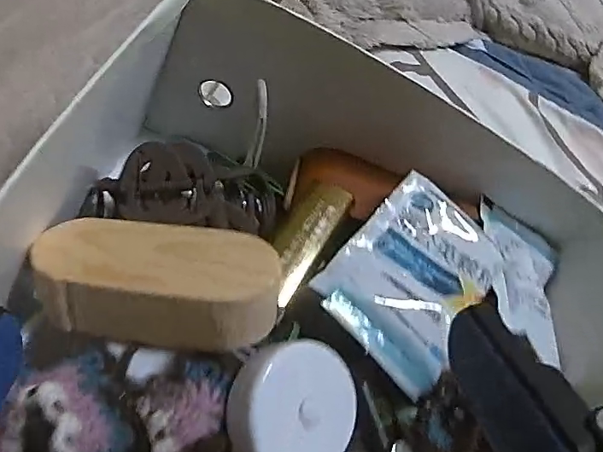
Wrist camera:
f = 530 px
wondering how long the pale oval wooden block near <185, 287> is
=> approximately 8.4 cm
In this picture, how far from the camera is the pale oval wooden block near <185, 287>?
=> approximately 16.7 cm
